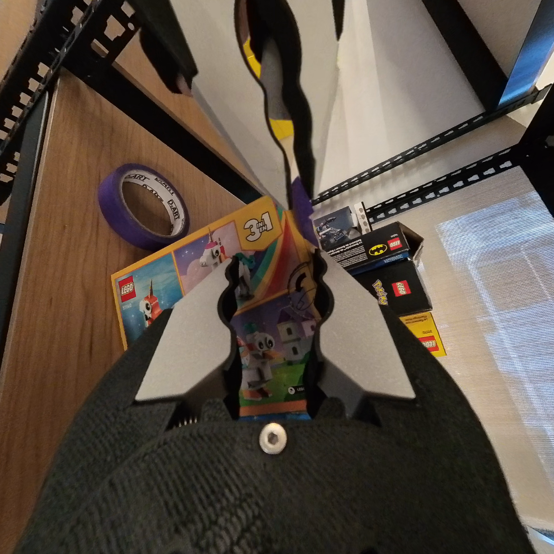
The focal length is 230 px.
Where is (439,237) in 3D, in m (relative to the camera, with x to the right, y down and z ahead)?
(0.400, -0.097, 0.572)

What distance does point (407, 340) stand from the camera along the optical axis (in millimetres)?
78

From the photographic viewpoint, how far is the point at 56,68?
235mm

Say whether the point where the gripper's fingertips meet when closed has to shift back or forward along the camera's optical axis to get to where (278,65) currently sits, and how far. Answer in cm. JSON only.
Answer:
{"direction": "back", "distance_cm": 4.2}

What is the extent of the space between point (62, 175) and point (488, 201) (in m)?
0.76

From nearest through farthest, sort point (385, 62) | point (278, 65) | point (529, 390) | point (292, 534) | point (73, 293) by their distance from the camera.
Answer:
1. point (292, 534)
2. point (278, 65)
3. point (73, 293)
4. point (529, 390)
5. point (385, 62)

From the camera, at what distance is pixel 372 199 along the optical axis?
0.67 meters

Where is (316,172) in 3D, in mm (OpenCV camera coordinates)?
(20, -52, 116)

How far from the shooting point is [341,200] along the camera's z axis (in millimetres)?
716

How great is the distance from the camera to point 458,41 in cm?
59.7

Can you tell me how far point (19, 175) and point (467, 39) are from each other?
94.9cm

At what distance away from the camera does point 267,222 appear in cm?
15.6

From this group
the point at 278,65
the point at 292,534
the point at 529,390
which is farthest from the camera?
the point at 529,390

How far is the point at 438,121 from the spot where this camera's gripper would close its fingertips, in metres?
0.75

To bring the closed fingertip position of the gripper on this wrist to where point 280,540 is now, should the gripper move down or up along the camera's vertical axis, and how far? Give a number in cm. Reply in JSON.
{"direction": "down", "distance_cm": 5.6}

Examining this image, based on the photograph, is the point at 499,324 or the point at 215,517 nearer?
the point at 215,517

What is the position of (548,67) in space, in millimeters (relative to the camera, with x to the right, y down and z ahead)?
(547, -421, 469)

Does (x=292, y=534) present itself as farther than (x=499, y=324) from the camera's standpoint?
No

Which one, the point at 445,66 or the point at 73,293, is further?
the point at 445,66

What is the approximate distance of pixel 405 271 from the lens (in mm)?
336

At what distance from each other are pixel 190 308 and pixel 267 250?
76 mm

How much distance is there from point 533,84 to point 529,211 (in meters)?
0.26

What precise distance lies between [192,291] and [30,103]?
0.34m

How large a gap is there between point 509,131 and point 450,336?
19.38 inches

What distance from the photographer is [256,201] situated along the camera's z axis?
159mm

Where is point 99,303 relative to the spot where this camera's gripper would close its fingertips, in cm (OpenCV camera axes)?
(-15.8, 3.7, 5.5)

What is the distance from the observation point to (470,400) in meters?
0.51
